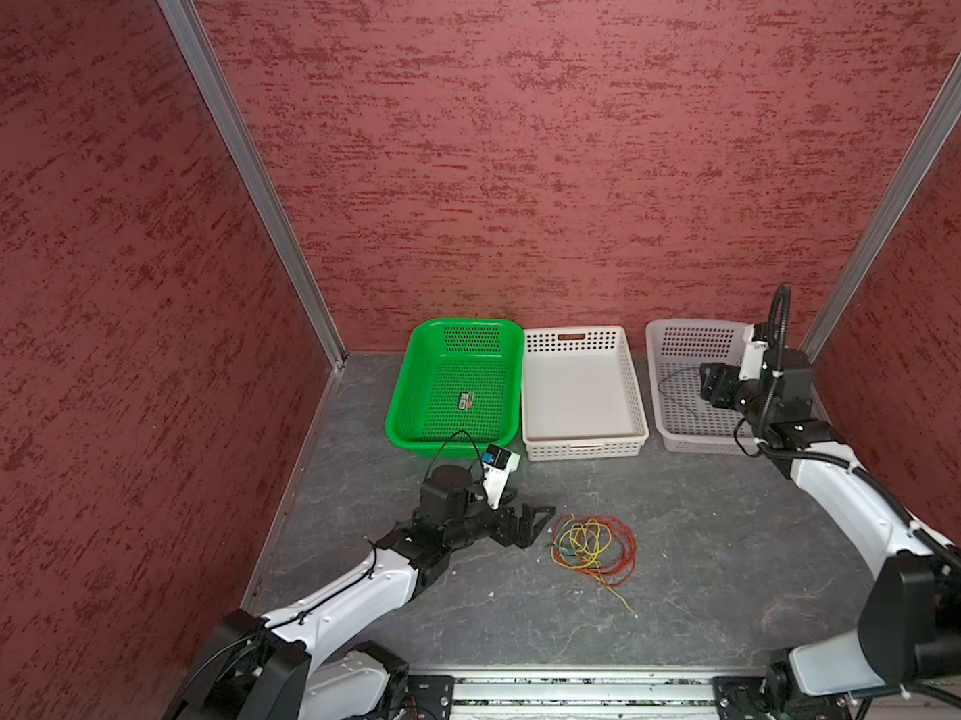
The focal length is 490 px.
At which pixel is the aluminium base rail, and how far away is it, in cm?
(487, 704), 76.3 cm
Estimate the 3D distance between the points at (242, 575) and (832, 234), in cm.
135.8
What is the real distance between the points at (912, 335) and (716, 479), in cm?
45.5
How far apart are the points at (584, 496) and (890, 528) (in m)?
0.579
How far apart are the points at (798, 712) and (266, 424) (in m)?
1.037
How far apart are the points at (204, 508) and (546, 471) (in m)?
0.601
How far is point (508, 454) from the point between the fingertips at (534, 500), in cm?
12.3
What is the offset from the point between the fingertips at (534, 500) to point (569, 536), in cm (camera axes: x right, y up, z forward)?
6.2, -8.3, 7.7
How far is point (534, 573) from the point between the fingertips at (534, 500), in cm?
15.0
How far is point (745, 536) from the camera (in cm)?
94.5
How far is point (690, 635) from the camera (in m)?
0.824
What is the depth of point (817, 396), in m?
1.242
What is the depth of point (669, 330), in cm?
119.5
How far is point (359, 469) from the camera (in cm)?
102.9
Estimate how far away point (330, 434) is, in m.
1.090
